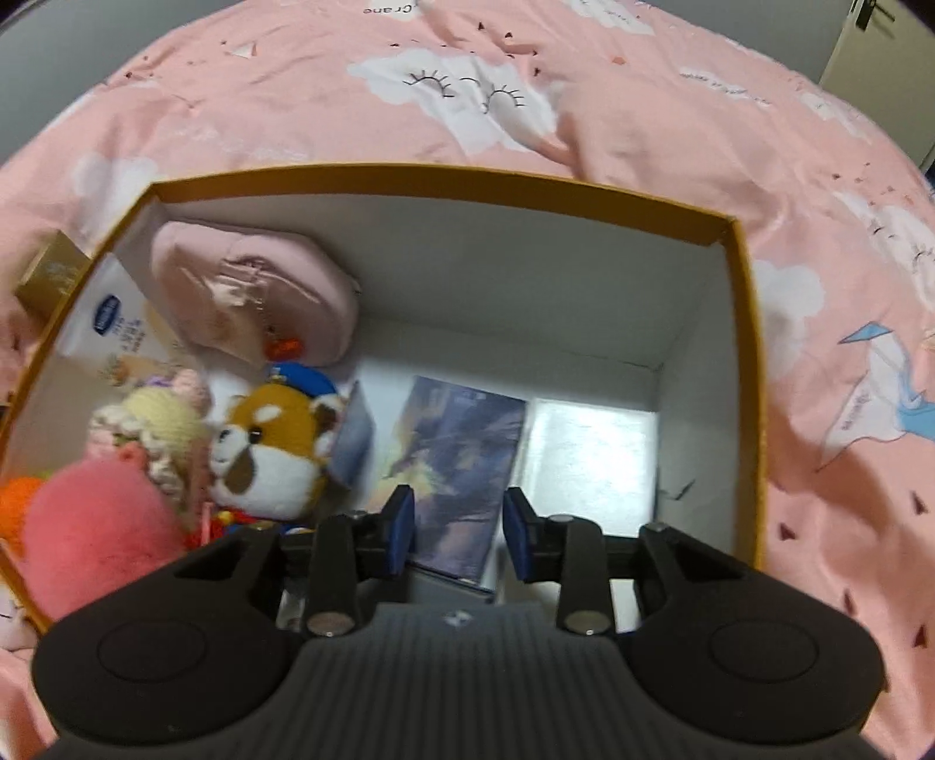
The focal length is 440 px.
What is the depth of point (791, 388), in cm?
18.1
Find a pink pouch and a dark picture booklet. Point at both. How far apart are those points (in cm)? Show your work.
Pink pouch: at (256, 292), depth ≈ 19.5 cm
Dark picture booklet: at (461, 461), depth ≈ 19.7 cm
Offset in the image plane ≈ 12.8 cm
Depth offset = 19.7 - 19.5 = 0.2 cm
Total distance = √(offset in the image plane² + depth offset²) = √(12.8² + 0.2²) = 12.8 cm
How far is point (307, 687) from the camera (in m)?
0.040
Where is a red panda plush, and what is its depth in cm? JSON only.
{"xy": [274, 450], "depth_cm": 17.0}
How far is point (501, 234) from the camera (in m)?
0.177
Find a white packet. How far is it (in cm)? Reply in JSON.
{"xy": [111, 322], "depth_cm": 17.2}
